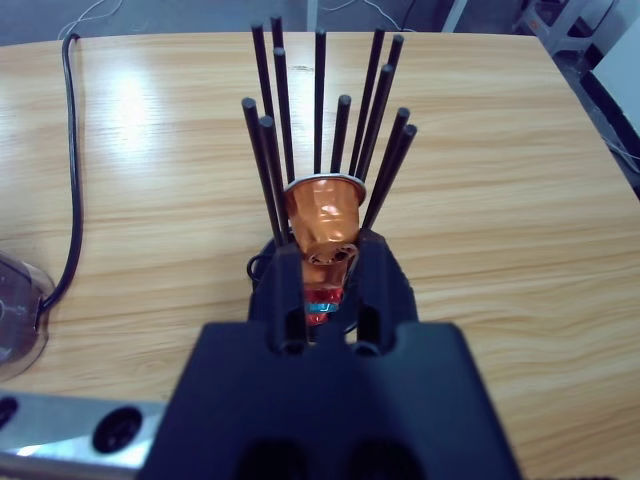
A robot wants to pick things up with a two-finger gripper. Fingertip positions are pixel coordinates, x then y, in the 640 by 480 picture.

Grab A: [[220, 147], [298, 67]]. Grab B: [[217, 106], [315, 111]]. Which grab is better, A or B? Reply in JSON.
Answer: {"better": "A", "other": "blocked"}

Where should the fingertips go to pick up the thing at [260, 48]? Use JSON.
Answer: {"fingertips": [[247, 109], [288, 102]]}

